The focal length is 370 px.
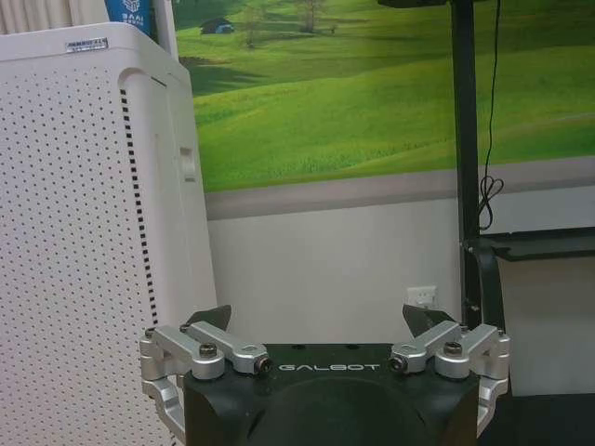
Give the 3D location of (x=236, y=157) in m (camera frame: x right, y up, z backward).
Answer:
(-0.180, 0.206, -1.051)

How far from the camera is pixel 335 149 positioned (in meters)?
1.032

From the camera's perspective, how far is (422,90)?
99.4cm

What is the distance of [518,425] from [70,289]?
1.088m

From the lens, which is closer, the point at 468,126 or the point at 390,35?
the point at 468,126

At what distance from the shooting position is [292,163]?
104.5 centimetres

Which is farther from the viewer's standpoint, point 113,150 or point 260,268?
point 260,268

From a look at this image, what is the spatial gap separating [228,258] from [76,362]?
513 mm

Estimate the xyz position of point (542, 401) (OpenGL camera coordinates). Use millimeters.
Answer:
(696, -494, -1041)

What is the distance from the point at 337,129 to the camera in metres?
1.024

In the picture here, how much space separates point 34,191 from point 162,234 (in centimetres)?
21.7

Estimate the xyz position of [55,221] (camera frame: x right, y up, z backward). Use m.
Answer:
(-0.408, 0.013, -0.606)

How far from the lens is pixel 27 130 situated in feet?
1.926

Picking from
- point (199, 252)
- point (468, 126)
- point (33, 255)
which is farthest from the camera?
point (468, 126)

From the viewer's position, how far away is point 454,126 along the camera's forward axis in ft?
3.293

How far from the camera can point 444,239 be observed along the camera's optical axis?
105.0 centimetres

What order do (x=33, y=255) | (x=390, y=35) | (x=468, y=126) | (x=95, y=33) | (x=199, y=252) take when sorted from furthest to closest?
(x=390, y=35), (x=468, y=126), (x=199, y=252), (x=33, y=255), (x=95, y=33)

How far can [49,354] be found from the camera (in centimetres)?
64.2

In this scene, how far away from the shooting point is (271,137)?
1038 millimetres

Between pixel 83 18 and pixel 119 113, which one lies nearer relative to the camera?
pixel 119 113

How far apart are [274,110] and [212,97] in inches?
7.11

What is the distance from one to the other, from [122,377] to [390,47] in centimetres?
99.9

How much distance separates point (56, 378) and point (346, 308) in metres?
0.731
